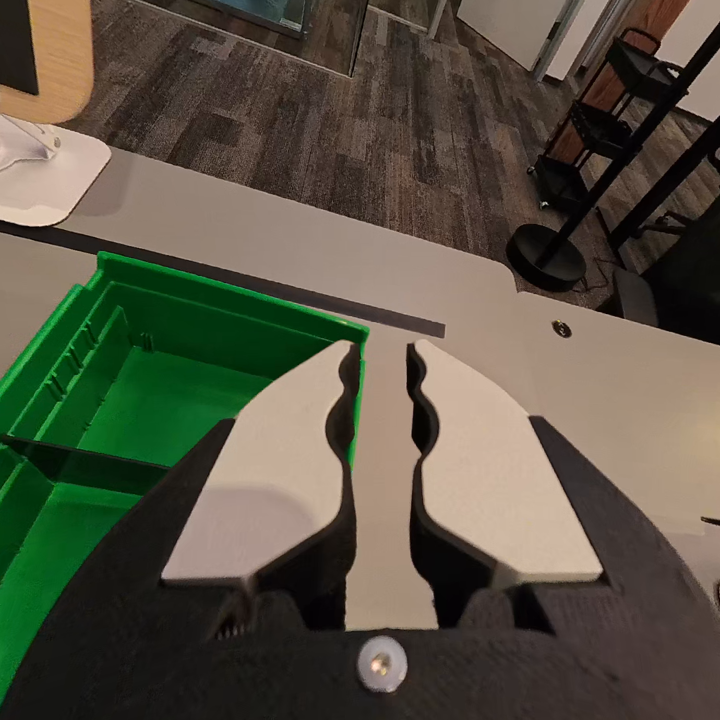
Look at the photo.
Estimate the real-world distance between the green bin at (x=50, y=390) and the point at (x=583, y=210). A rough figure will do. That's roughly 192 centimetres.
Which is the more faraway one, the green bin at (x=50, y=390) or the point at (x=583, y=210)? My answer is the point at (x=583, y=210).
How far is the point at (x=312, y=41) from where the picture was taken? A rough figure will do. I'd say 265 centimetres.
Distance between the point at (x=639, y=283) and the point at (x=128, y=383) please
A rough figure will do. About 100 centimetres, straight-line.
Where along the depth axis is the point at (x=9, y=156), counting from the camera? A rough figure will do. It's 48 centimetres away.
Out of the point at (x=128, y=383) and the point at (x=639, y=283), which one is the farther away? That's the point at (x=639, y=283).
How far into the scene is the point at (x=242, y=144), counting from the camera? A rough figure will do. Approximately 185 centimetres.
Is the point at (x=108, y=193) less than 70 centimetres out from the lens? yep
